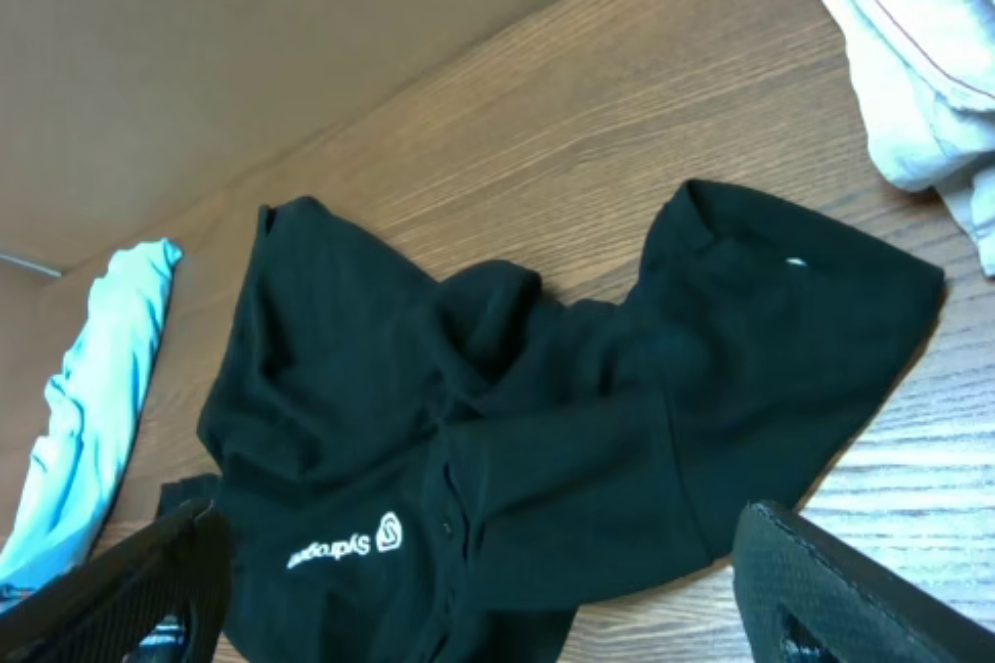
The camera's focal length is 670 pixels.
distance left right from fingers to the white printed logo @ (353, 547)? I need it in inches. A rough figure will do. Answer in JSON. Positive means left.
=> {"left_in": 3}
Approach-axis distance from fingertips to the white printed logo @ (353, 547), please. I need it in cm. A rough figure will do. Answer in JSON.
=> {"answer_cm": 23}
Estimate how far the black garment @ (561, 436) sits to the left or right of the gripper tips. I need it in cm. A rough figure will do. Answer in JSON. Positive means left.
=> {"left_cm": -4}
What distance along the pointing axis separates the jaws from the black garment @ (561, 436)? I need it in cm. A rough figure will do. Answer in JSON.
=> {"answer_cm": 18}
